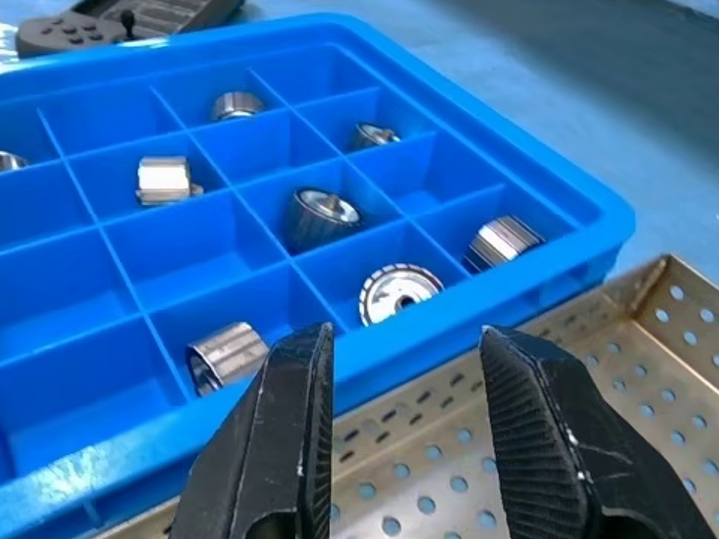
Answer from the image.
The depth at the surface at (158,475) is 14.7cm.
Measured from the camera, the closer of the surface at (514,473) and the surface at (514,267) is the surface at (514,473).
The extra depth of the surface at (21,530) over the surface at (288,358) is 4.7cm.
The surface at (537,533) is at a depth of 7.4cm.
The segment joining the surface at (514,267) and the surface at (537,533) has a length of 14.1cm.
A string stretched from the surface at (514,473) to the surface at (288,358) would measure 3.6cm.
